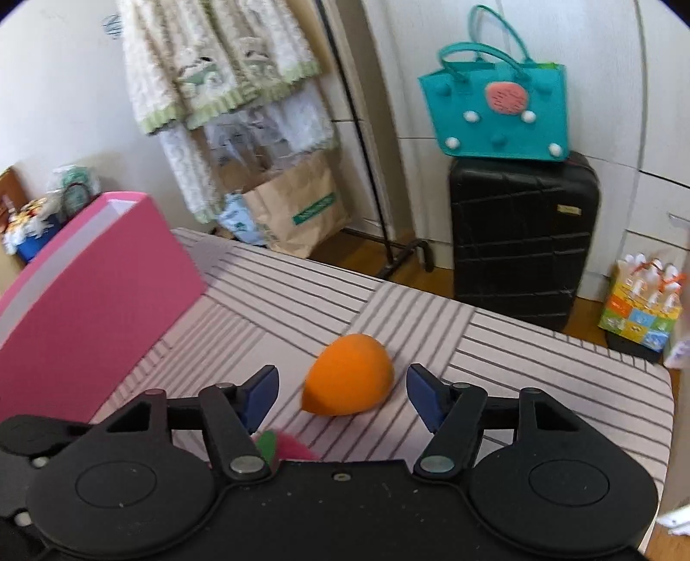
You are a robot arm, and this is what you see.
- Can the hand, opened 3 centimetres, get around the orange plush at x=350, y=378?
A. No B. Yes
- A
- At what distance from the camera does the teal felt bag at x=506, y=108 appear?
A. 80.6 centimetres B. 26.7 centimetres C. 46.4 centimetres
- C
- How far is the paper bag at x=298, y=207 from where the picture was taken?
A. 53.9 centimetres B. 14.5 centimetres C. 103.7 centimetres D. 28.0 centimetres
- C
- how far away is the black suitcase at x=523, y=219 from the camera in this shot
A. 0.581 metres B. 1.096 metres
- A
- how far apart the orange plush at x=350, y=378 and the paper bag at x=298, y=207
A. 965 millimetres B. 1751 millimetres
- A
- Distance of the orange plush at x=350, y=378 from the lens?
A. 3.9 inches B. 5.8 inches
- B
